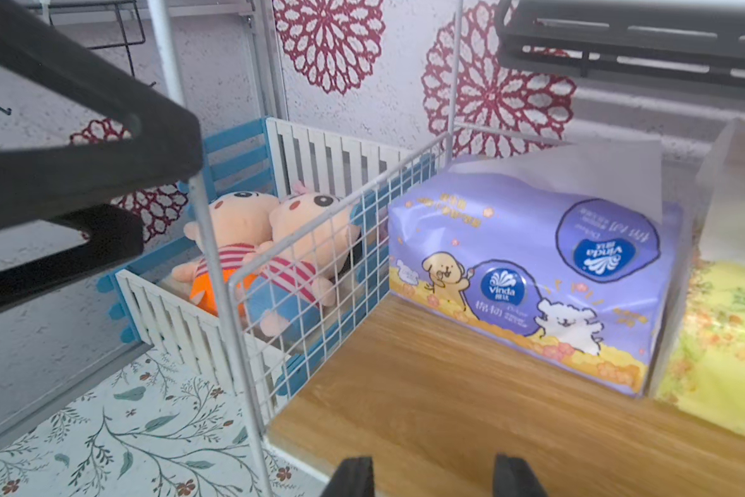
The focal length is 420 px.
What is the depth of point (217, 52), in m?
0.631
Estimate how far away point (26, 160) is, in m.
0.085
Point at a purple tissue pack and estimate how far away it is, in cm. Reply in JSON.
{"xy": [548, 269], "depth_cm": 19.1}
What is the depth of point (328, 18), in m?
0.622
